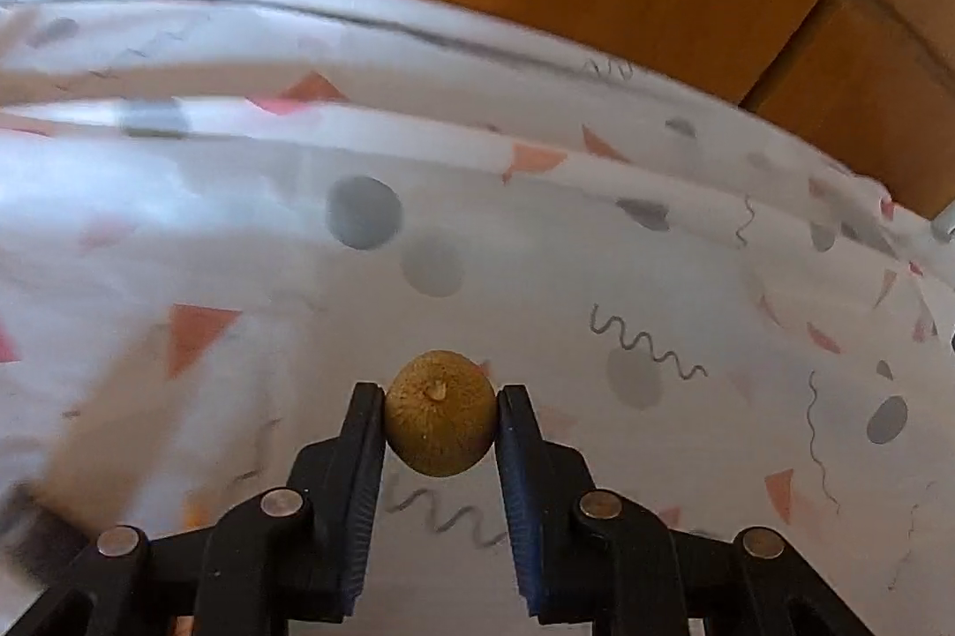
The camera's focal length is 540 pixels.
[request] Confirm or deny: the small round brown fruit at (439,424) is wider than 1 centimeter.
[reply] Yes
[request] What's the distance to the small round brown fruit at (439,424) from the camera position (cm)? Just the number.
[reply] 10.4
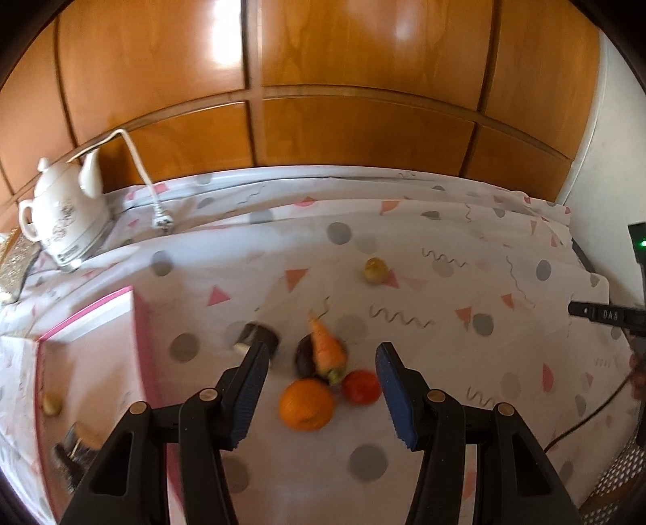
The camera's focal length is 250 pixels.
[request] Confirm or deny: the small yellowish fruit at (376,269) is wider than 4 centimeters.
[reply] No
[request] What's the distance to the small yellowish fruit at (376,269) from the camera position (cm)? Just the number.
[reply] 25.2
